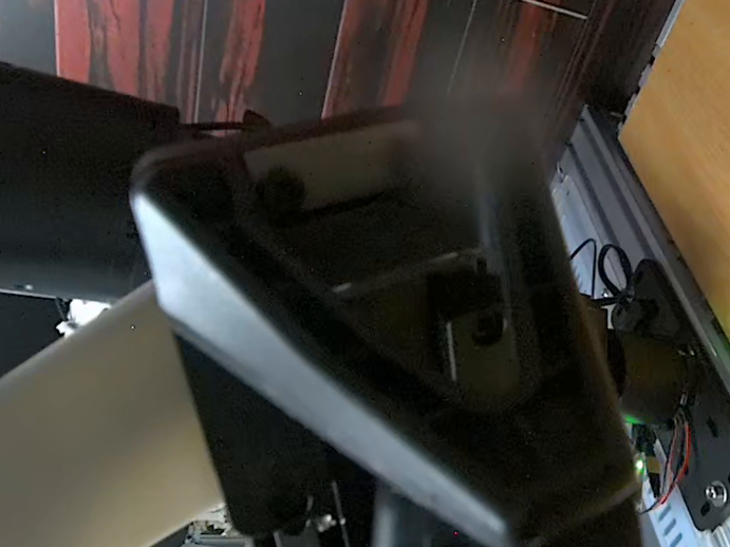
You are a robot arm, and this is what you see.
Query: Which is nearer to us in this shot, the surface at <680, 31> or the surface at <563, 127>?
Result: The surface at <680, 31>
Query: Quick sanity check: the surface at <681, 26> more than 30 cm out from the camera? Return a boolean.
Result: True
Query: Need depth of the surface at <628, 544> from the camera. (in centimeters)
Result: 7.0 cm
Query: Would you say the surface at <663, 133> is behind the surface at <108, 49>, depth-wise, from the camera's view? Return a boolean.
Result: False
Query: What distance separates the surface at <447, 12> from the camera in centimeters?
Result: 64.7 cm
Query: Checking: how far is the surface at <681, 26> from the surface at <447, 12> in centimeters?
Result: 20.9 cm
